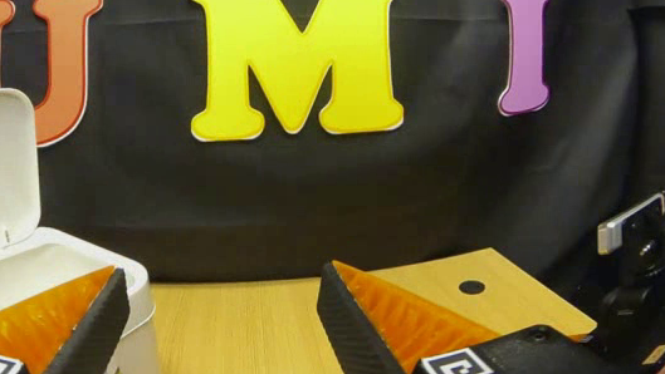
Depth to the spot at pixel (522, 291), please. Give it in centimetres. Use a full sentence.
The distance from the camera to the spot at pixel (522, 291) is 71 centimetres.
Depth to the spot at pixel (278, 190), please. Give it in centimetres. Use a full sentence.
The distance from the camera to the spot at pixel (278, 190) is 67 centimetres.
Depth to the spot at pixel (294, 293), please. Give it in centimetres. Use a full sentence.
The distance from the camera to the spot at pixel (294, 293) is 75 centimetres.
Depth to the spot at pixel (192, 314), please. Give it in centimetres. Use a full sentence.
The distance from the camera to the spot at pixel (192, 314) is 66 centimetres.
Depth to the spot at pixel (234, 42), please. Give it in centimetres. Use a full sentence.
The distance from the camera to the spot at pixel (234, 42) is 56 centimetres.
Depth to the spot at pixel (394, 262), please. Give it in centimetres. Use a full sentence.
The distance from the camera to the spot at pixel (394, 262) is 81 centimetres.
